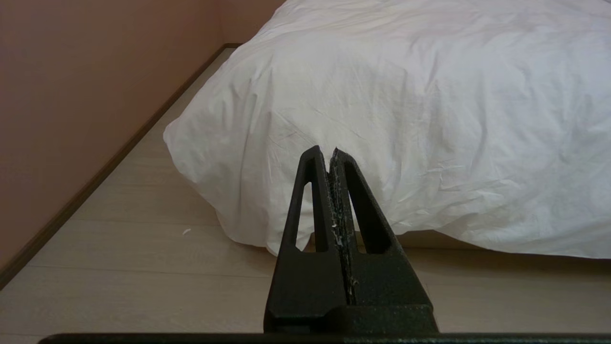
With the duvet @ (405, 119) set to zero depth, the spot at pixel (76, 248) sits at 0.355 metres.
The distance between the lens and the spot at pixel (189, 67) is 2.034 metres.
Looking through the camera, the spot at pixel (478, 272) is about 0.901 metres away.
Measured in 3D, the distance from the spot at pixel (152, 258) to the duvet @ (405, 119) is 0.831 metres.
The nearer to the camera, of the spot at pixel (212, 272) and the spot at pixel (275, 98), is the spot at pixel (275, 98).
